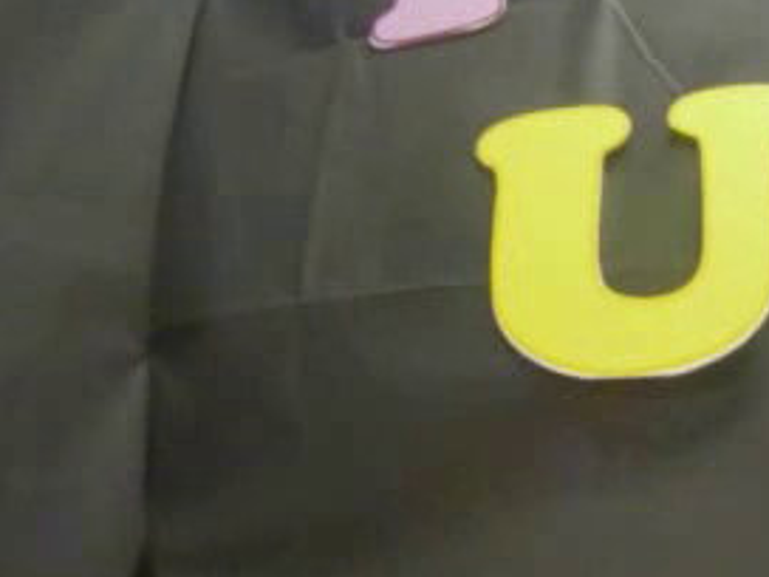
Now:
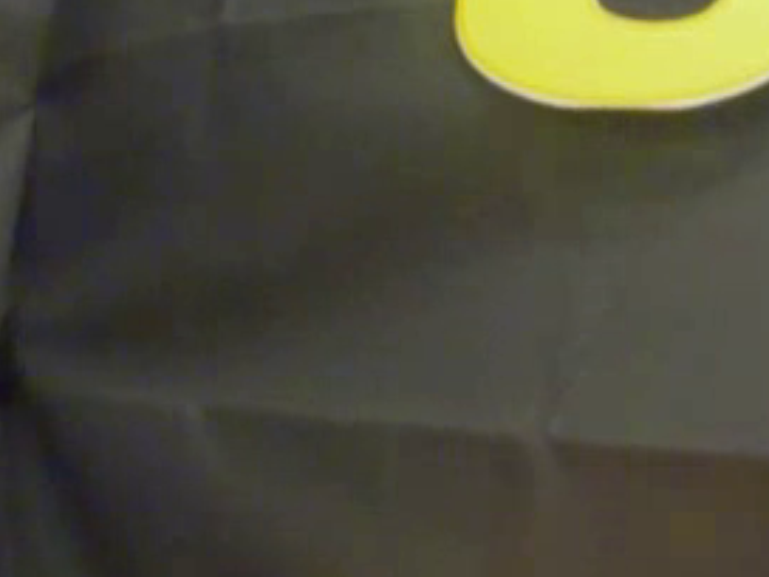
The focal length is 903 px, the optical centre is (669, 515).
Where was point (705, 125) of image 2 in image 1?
[700, 380]
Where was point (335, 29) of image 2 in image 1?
[394, 307]
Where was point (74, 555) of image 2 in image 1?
out of view
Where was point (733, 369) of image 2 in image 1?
out of view
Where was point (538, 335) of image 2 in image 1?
[582, 564]
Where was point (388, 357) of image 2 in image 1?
out of view
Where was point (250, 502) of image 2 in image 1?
out of view
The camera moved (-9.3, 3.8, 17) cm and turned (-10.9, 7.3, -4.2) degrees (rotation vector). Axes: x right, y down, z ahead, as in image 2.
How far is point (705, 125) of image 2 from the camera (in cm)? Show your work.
In image 1: (700, 380)
Lens distortion: too large to triangulate
Estimated depth ≈ 63.9 cm
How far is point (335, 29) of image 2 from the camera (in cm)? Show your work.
In image 1: (394, 307)
Lens distortion: too large to triangulate
Estimated depth ≈ 67.3 cm
